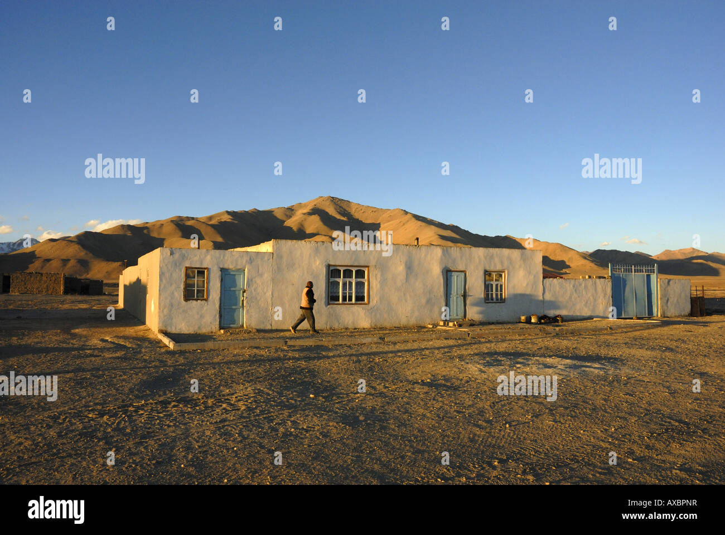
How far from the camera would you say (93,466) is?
470 cm

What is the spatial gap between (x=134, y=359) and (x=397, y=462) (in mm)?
8360

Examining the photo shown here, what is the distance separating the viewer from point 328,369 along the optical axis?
1012 centimetres

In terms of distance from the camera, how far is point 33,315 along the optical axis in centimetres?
2427

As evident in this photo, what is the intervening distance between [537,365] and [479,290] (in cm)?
942

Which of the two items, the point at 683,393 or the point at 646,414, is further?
the point at 683,393

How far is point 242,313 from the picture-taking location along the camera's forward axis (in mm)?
16484

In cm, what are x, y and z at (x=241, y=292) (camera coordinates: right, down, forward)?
(-404, 83, 1647)

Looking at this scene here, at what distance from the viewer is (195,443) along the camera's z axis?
5.41m

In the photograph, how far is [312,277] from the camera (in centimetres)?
1733

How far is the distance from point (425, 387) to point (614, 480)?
424 cm

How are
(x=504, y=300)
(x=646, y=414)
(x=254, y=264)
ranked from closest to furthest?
1. (x=646, y=414)
2. (x=254, y=264)
3. (x=504, y=300)

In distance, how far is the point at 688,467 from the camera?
4.78 m

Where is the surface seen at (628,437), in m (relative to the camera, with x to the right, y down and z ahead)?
(3.10, 1.99, 5.74)

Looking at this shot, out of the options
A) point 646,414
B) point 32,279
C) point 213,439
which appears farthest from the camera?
point 32,279

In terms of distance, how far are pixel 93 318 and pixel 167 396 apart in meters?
18.2

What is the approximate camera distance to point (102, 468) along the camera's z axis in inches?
183

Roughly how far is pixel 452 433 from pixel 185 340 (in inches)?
377

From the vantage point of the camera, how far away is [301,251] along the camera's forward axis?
56.5 feet

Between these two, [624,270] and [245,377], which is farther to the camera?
[624,270]

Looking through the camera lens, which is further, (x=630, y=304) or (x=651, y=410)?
(x=630, y=304)

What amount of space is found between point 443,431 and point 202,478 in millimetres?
2890

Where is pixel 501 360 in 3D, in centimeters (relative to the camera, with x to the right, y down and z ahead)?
(323, 215, 1142)
